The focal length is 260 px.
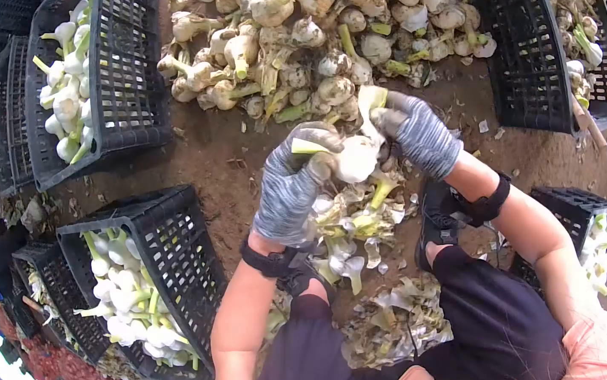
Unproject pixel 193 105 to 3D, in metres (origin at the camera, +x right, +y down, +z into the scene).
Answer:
(-0.240, -0.172, 0.502)

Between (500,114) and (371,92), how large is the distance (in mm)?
400

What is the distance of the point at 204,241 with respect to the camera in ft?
1.86

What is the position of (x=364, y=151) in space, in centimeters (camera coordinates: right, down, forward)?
(5.8, -3.7, 24.6)

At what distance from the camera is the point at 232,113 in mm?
496

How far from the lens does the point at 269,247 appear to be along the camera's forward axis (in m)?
0.30

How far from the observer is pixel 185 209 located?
20.58 inches

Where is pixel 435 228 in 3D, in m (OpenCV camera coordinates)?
(0.259, 0.081, 0.469)

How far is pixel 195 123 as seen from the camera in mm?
513

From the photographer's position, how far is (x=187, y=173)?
54.7cm

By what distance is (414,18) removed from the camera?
33.7 centimetres

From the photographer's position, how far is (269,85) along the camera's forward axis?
0.38 meters

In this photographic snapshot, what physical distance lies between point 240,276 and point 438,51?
1.628ft

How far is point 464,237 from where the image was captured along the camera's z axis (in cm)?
55.5

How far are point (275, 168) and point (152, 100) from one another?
397 millimetres
